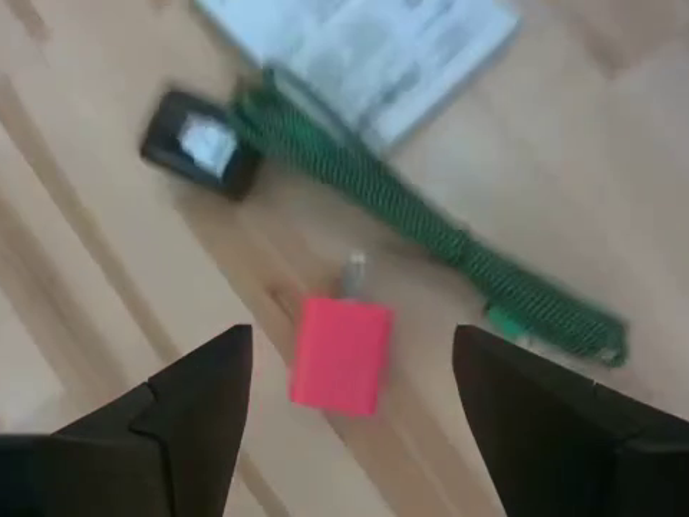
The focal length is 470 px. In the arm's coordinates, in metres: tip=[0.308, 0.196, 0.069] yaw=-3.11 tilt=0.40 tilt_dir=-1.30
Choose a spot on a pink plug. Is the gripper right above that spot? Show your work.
Pink plug: at (345, 329)
Where the gripper would land: (356, 318)
Gap right in the image ≈ -0.004 m
Gap up in the image ≈ -0.004 m
Image right, in the arm's axes = (cos(yaw), sin(yaw)) = (cos(-3.11), sin(-3.11)) = (-1.000, -0.032)
Image up, in the arm's axes = (-sin(yaw), cos(yaw)) = (0.032, -1.000)
Move = gap right × image right + gap up × image up = -0.004 × (-1.000, -0.032) + (-0.004) × (0.032, -1.000) = (0.004, 0.004) m
Target = tip + move = (0.308, 0.196) + (0.004, 0.004) = (0.312, 0.200) m
Length of the move = √(0.004² + 0.004²) = 0.006 m
Lined up (within 0.02 m)? 0.006 < 0.02, so yes
